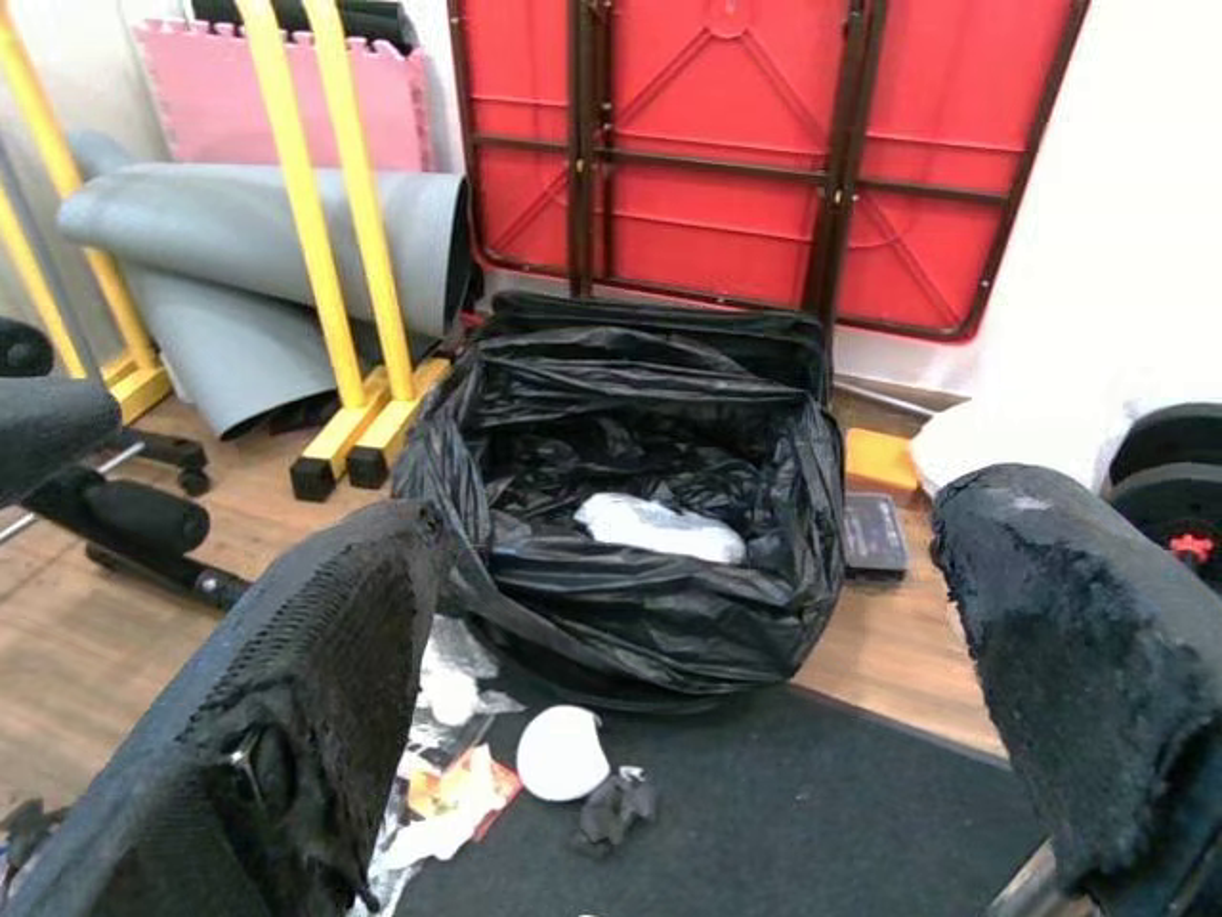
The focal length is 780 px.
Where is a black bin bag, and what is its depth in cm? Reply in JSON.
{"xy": [575, 400], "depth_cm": 96.2}
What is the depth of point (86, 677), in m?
0.936
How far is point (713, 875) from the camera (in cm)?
74.2
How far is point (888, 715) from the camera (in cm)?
88.7
